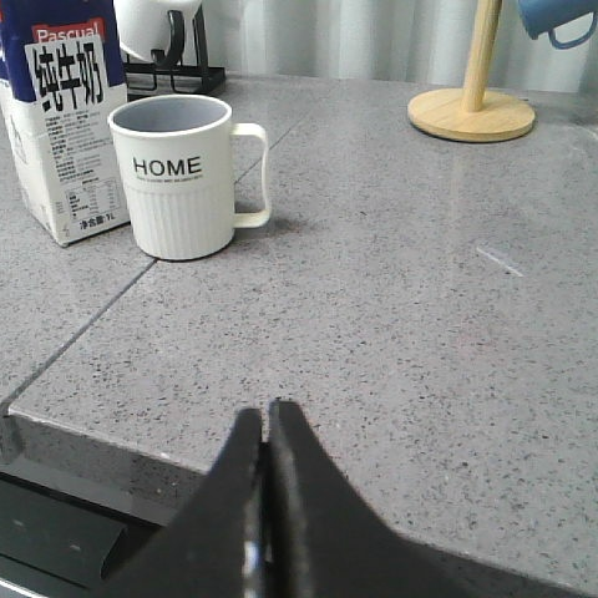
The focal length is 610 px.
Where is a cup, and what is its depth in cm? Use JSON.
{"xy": [173, 150], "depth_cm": 38.9}
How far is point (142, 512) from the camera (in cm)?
32.4
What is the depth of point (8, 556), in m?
0.417
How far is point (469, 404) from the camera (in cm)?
31.6
